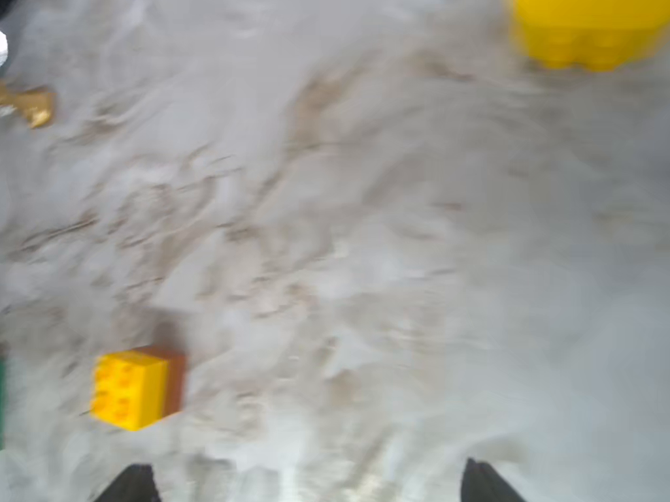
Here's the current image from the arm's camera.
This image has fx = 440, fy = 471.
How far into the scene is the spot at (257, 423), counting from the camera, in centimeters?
24.6

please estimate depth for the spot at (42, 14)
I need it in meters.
0.326

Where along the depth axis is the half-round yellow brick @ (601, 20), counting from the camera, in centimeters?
16.7

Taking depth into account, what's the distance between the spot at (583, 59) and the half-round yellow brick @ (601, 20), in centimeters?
2.2

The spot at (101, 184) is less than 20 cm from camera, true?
Nope.

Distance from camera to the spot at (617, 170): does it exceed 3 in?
Yep.

